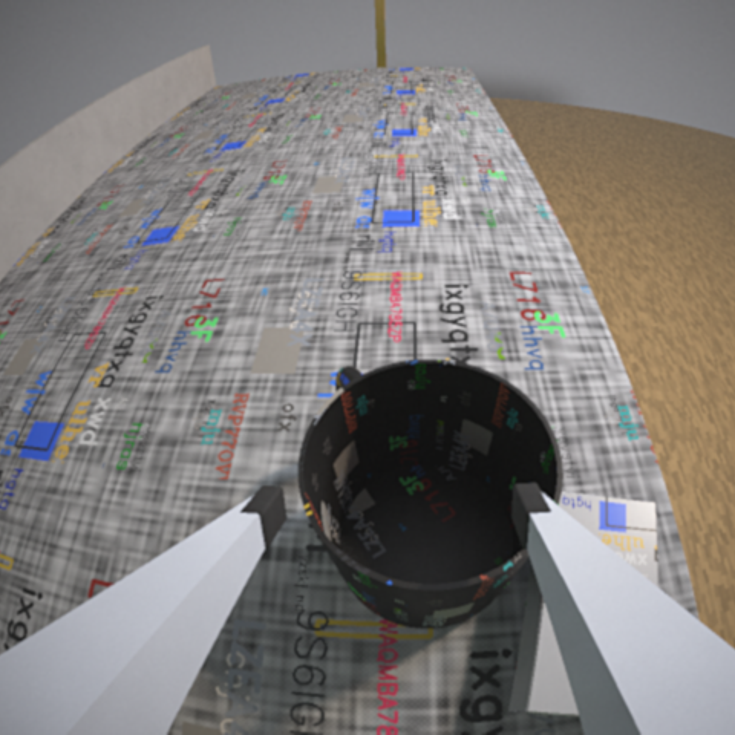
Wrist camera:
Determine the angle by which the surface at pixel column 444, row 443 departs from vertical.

1°

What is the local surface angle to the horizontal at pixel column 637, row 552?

0°

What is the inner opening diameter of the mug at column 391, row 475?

9.1cm

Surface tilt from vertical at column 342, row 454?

1°

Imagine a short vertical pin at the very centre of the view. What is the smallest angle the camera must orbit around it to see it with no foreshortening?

48°

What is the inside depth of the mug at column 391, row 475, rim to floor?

8.4cm

